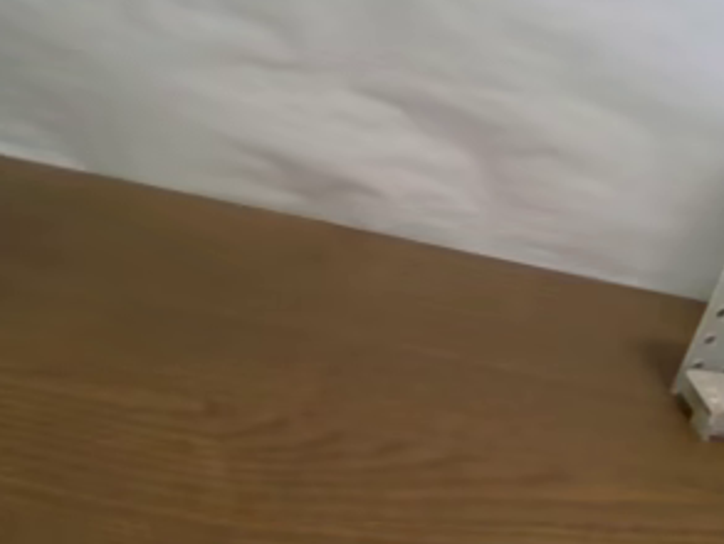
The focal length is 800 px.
From where this photo was taken, how far away is the point at (436, 406) in inches?
17.4
what's the real distance the point at (418, 513) to the point at (599, 189)
Measure in inches.
13.3
Quick one: depth of the point at (455, 396) in inches?
18.0
In this picture, how far from the camera is the point at (670, 297) in inches?
24.9
How far away from the viewer does the point at (584, 433) sit in inches?
17.5
what's the real distance the point at (455, 396) to the point at (436, 406)
Measure in inches.
0.7
